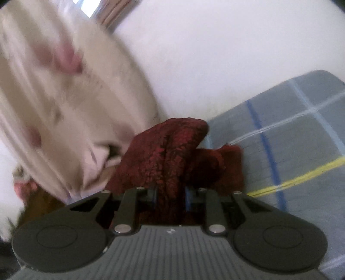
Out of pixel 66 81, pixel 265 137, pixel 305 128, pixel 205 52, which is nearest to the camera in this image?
pixel 305 128

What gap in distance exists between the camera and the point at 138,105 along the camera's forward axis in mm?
355

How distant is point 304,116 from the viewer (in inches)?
7.03

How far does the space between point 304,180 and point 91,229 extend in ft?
0.66

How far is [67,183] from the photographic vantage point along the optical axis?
61.4 cm

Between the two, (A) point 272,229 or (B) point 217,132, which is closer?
(A) point 272,229

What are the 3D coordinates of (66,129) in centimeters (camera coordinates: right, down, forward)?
(-43.1, -5.5, 56.9)

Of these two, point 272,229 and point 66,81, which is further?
point 66,81

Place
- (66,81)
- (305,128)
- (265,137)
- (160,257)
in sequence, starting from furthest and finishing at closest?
1. (66,81)
2. (265,137)
3. (305,128)
4. (160,257)

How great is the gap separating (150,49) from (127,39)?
60 millimetres

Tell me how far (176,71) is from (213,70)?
79mm

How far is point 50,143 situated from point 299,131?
30.80 inches

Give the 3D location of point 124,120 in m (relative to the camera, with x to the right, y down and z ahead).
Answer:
(-0.126, -0.064, 0.438)

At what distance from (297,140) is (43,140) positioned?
78.3 centimetres

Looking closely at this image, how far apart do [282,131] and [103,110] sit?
427 mm

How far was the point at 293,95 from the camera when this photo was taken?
214 millimetres

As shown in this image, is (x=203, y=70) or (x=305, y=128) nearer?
(x=305, y=128)

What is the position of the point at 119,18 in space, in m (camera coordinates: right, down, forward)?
(-0.108, -0.269, 0.256)

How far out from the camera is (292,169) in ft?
0.49

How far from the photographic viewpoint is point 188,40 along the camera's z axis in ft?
0.88

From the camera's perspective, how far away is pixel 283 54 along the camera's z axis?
21.8cm

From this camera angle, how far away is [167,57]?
0.990ft

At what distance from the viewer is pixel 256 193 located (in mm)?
169
